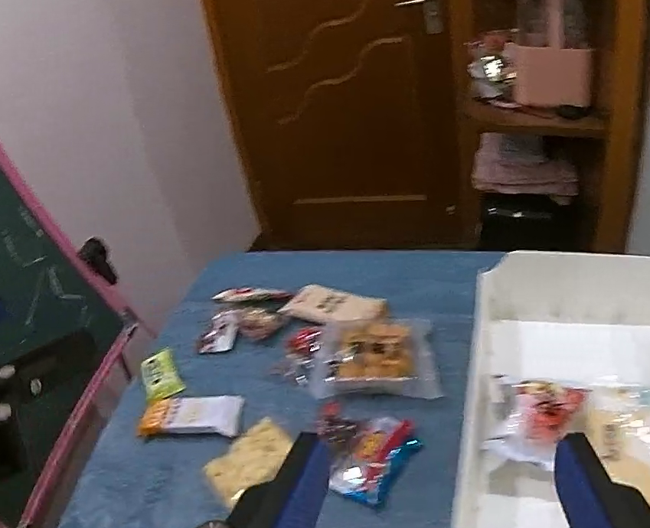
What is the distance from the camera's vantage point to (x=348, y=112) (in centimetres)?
161.0

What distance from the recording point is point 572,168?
1.126 meters

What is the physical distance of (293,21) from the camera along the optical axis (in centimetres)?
146.5

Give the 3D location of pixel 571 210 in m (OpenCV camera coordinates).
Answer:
(0.653, -0.158, 1.131)

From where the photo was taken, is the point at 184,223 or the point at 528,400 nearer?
the point at 528,400

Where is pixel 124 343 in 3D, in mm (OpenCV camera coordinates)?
(-412, 144, 876)

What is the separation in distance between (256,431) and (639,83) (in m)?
0.842

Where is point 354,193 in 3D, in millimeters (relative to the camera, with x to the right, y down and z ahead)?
(109, -270, 1797)

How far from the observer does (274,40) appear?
5.003 feet

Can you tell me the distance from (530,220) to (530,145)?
0.803 ft

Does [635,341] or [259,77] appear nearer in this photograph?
[635,341]

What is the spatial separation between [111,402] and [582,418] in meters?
1.211

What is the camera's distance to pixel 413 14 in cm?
132.8

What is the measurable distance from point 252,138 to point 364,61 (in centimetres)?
54.8

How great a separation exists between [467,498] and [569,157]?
117.1 centimetres

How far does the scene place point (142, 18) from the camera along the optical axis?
1232 millimetres

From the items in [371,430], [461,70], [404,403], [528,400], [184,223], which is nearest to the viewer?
[528,400]

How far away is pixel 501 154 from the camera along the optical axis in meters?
1.237

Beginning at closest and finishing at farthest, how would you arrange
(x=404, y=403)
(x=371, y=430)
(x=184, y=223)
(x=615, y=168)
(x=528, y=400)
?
(x=528, y=400) < (x=371, y=430) < (x=404, y=403) < (x=615, y=168) < (x=184, y=223)

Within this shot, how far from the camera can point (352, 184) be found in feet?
5.829

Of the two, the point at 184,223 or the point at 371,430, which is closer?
the point at 371,430

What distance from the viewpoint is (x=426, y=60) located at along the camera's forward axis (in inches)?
55.36

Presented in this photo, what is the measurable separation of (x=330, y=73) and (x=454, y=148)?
1.675 feet
